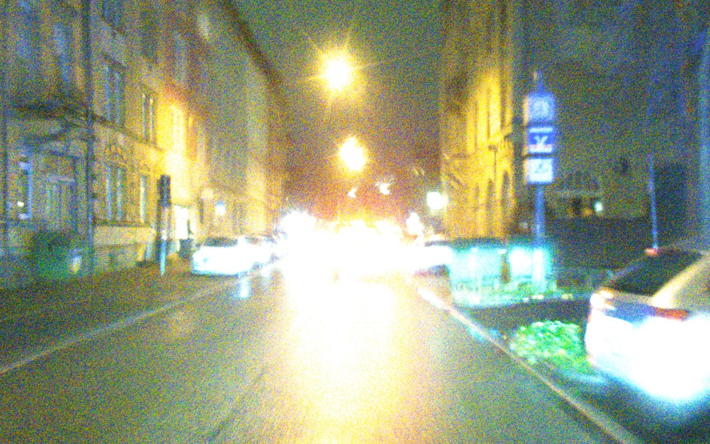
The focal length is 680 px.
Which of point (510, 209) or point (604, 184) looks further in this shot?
point (510, 209)

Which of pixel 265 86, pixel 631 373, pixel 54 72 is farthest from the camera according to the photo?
pixel 265 86

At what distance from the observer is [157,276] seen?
23.7 metres

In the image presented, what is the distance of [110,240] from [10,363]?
16944 millimetres

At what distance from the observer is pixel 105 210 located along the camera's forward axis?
24.3 meters

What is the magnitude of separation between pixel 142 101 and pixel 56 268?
1187 centimetres

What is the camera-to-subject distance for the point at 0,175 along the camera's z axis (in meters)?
17.6

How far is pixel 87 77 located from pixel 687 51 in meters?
19.9

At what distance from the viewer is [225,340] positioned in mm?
10027

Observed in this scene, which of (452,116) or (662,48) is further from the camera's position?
(452,116)

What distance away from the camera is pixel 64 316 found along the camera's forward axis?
43.6 ft

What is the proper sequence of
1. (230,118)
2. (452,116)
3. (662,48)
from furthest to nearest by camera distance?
1. (230,118)
2. (452,116)
3. (662,48)

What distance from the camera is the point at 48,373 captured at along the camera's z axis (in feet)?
26.1

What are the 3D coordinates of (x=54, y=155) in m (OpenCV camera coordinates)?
(-8.92, -1.87, 20.62)

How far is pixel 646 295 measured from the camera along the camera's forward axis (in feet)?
17.9

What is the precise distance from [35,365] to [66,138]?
12.9 m

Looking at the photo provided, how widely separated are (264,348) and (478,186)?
2650 cm

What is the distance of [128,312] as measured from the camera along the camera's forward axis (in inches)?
529

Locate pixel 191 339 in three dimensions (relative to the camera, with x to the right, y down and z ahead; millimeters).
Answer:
(-2408, 1647, 10175)

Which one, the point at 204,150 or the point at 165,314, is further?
the point at 204,150

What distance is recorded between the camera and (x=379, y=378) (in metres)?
7.49

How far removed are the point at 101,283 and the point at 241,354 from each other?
12101mm

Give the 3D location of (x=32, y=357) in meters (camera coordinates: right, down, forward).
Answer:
(-4.17, 1.67, 9.01)
